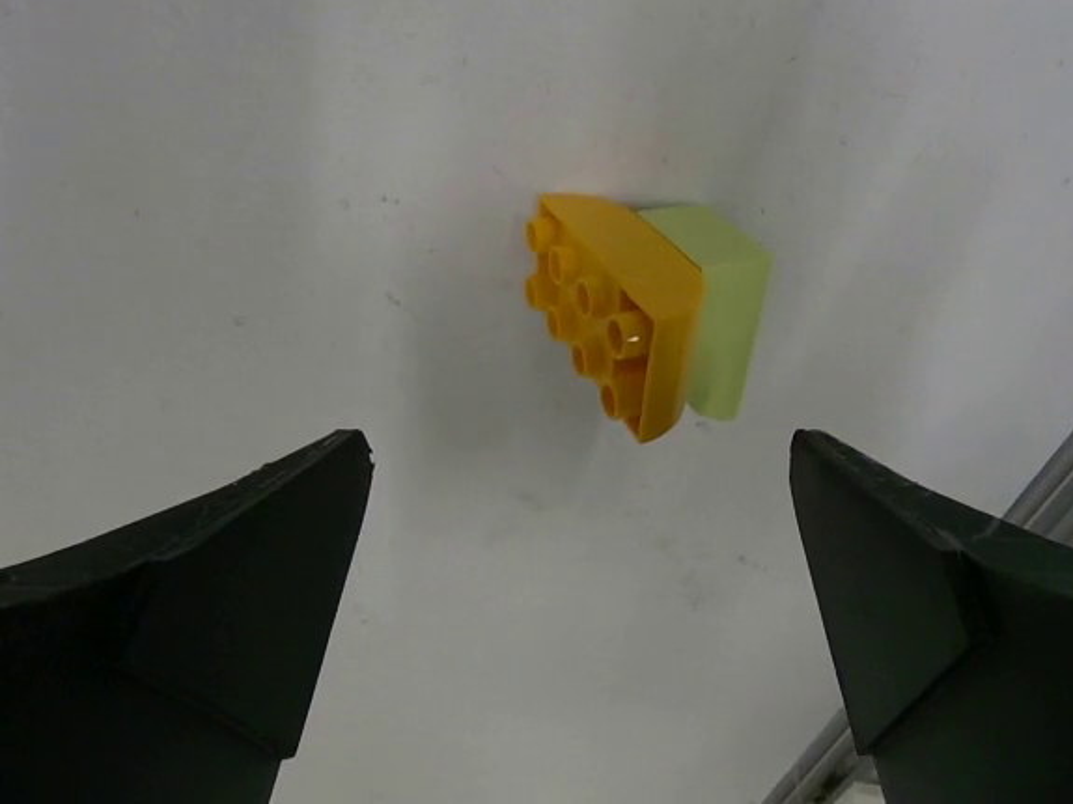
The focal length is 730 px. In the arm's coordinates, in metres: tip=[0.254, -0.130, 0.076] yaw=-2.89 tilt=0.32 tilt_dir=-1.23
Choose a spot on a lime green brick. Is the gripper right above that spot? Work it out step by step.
Lime green brick: pixel (736, 267)
Spot straight below the gripper: (580, 379)
Gap right in the image ≈ 0.034 m
Gap up in the image ≈ 0.025 m
Image right, in the arm's axes = (cos(yaw), sin(yaw)) = (cos(-2.89), sin(-2.89)) = (-0.969, -0.249)
Image up, in the arm's axes = (-sin(yaw), cos(yaw)) = (0.249, -0.969)
Move = gap right * image right + gap up * image up = 0.034 * (-0.969, -0.249) + 0.025 * (0.249, -0.969) = (-0.027, -0.033) m
New position = tip + move = (0.254, -0.130) + (-0.027, -0.033) = (0.227, -0.163) m
Distance to move = sqrt((-0.027)^2 + (-0.033)^2) = 0.043 m
Lined up (within 0.02 m)? 0.043 >= 0.02, so no
